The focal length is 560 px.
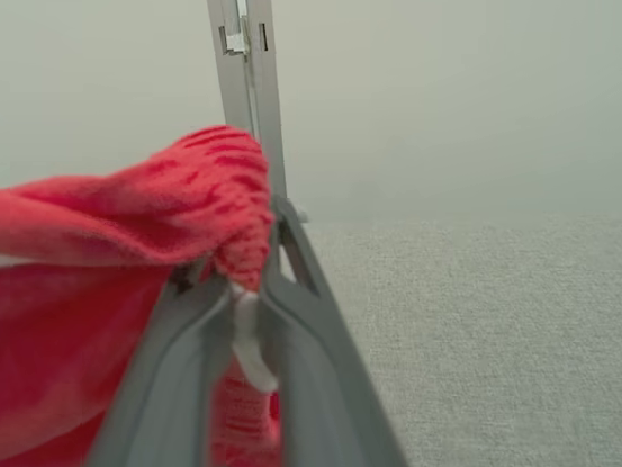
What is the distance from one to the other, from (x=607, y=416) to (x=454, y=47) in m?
0.496

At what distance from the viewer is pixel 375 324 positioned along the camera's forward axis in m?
0.352

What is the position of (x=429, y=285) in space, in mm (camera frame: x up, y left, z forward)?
(-33, -77, 391)

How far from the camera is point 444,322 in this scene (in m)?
0.355

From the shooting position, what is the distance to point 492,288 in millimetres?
385

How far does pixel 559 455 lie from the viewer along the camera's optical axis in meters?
0.275

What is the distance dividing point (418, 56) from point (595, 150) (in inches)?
9.75

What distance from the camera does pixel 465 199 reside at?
30.61 inches

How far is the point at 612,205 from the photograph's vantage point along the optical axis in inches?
29.96

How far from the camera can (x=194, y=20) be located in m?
0.673

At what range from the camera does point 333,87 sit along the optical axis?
711 millimetres

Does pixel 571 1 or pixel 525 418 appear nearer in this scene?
pixel 525 418

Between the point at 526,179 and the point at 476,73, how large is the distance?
15.8 cm

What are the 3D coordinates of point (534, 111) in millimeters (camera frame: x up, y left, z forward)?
(150, -271, 713)

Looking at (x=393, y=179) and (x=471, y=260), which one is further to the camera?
(x=393, y=179)

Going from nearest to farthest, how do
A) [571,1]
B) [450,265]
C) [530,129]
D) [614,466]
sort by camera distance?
[614,466] < [450,265] < [571,1] < [530,129]

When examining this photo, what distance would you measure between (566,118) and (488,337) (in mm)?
469

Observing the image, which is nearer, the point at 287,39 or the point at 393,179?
the point at 287,39

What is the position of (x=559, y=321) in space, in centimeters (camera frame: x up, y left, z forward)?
(-5.0, -14.3, 35.5)

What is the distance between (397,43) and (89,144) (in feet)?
1.470

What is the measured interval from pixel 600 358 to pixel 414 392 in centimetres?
10.4

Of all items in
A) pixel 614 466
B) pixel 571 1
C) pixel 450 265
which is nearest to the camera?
pixel 614 466

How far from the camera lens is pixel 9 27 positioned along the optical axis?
2.244ft
